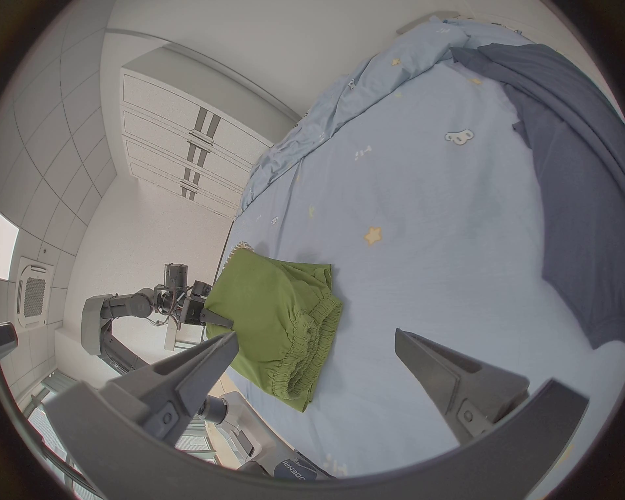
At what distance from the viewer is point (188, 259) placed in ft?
8.050

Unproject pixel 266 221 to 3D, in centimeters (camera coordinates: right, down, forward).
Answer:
(-19.9, -12.3, 71.1)

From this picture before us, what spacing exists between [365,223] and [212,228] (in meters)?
2.963

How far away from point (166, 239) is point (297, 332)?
3.039 metres

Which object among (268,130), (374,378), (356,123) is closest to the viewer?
(374,378)

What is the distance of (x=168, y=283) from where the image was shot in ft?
1.005

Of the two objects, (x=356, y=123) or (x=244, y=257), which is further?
(x=356, y=123)

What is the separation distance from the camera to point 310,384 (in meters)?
0.222

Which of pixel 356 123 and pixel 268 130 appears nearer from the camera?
pixel 356 123

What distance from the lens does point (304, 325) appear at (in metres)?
0.235

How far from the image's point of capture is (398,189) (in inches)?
10.62

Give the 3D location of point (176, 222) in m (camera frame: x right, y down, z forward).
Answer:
(-2.193, -0.444, 2.271)

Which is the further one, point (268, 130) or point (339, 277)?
point (268, 130)

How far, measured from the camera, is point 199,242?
8.330 feet

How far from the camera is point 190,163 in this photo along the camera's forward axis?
1.405 meters

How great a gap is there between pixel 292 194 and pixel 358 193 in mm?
320

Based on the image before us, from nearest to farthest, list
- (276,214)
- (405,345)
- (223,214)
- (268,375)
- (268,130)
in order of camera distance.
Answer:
1. (405,345)
2. (268,375)
3. (276,214)
4. (268,130)
5. (223,214)

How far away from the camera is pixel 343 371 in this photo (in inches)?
8.93

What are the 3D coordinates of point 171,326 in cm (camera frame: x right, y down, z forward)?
(-233.0, 126.1, 215.3)

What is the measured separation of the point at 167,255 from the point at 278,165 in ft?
8.754

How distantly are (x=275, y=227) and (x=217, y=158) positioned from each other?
132.1 centimetres

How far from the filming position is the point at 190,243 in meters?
2.454

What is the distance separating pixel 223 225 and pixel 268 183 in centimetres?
220.5
